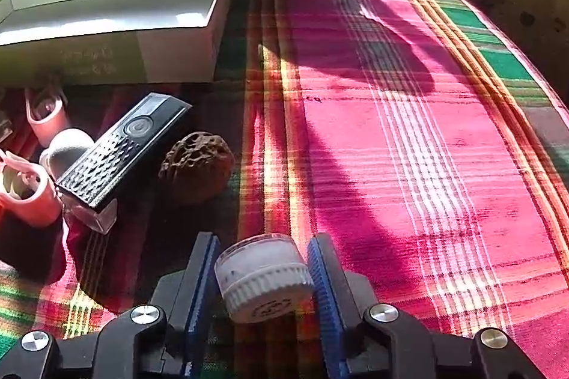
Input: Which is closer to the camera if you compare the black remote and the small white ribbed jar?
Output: The small white ribbed jar.
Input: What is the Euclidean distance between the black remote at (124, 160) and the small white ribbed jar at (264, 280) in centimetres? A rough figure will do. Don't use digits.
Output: Seven centimetres.
